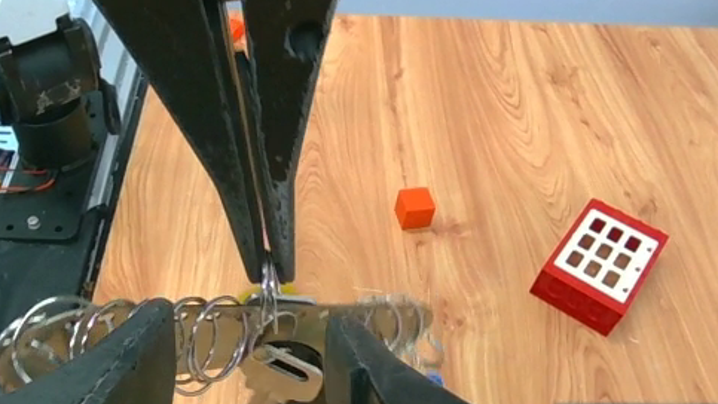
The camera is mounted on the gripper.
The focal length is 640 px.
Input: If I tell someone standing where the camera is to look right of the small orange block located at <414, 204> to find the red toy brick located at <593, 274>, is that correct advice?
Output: yes
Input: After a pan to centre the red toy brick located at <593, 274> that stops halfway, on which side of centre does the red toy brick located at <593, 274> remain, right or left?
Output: right
